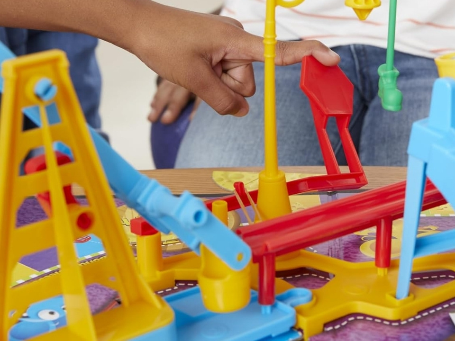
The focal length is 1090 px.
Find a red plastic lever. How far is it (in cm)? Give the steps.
Pixel: (324, 107)
Edges: (310, 190), (339, 68)
Apparent size = sqrt((339 - 310)^2 + (190 - 68)^2) = 125 px
True size ≈ 9.3 cm
Depth = focal length * true size / apparent size = 1090 * 9.3 / 125 = 81.1 cm
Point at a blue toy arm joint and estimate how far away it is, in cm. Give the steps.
Pixel: (171, 209)
Edges: (90, 131), (247, 263)
Apparent size = sqrt((247 - 90)^2 + (263 - 131)^2) = 205 px
True size ≈ 11.6 cm
Depth = focal length * true size / apparent size = 1090 * 11.6 / 205 = 61.7 cm
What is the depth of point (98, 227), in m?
0.62
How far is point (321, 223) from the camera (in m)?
0.67
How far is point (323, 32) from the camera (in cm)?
114.1
